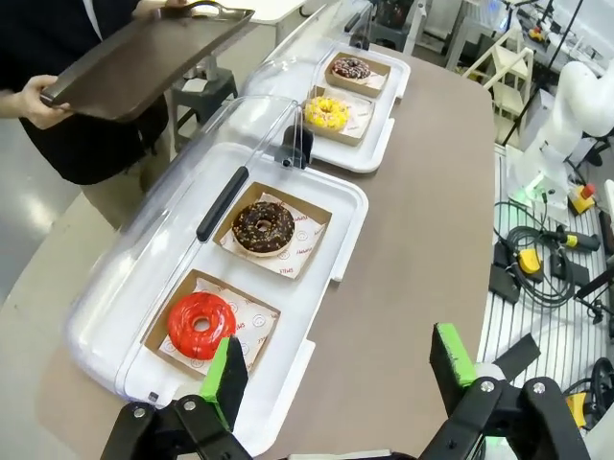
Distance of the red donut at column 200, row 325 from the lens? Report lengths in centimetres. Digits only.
43.8

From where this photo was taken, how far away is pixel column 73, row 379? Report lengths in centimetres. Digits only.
39.5

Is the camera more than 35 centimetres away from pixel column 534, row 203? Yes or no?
Yes.

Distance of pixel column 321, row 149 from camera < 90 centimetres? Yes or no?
Yes.

